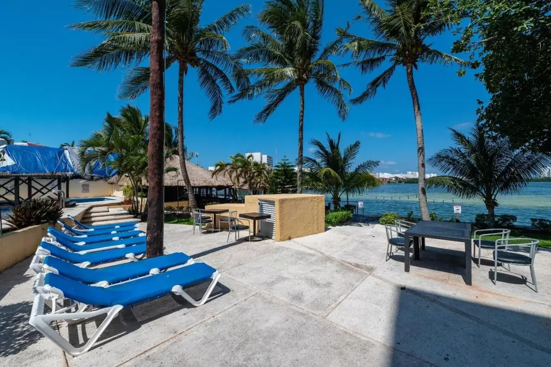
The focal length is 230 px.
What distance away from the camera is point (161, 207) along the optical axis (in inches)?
199

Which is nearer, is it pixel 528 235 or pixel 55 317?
pixel 55 317

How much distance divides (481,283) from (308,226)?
481cm

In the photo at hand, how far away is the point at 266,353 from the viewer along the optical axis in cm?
253

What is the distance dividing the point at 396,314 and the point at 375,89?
1235 cm

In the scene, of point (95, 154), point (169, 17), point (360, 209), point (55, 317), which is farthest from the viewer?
point (360, 209)

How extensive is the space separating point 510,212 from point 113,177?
131ft

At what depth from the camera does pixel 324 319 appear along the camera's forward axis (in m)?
3.19

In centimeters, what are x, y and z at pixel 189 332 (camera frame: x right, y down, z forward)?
(-107, 186, 290)

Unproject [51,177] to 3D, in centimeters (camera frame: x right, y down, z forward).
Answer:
(-1166, -29, 1212)

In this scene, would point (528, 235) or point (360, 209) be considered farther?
point (360, 209)

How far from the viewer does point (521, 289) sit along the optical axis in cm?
408

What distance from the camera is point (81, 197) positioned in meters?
21.0

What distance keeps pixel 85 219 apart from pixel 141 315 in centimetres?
1109

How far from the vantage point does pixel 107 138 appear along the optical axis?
45.0 feet

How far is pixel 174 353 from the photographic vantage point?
253 centimetres

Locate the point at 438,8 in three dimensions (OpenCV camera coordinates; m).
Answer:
(4.78, -5.14, 6.82)

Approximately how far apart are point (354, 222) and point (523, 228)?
9.65 meters

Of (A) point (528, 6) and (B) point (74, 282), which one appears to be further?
(A) point (528, 6)

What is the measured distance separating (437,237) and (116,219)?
13.5m

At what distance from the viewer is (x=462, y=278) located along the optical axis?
4.57 meters

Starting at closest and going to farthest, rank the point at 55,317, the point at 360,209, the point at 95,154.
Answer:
the point at 55,317 → the point at 95,154 → the point at 360,209

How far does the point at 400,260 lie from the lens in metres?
5.66
